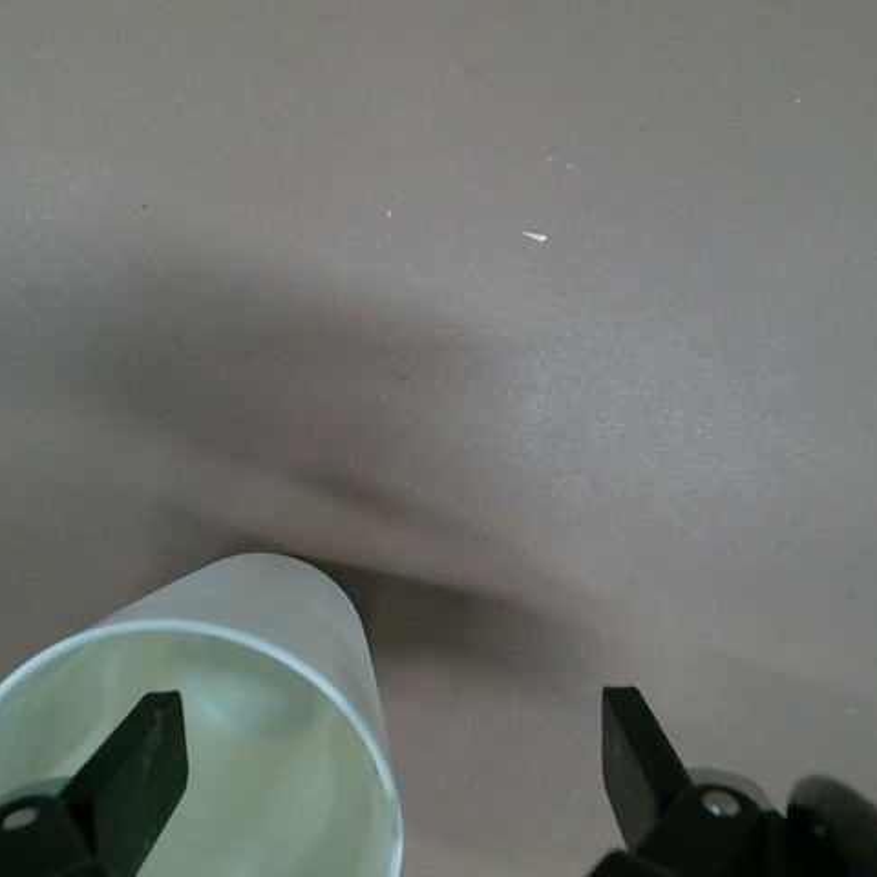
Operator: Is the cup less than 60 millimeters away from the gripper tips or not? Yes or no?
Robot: yes
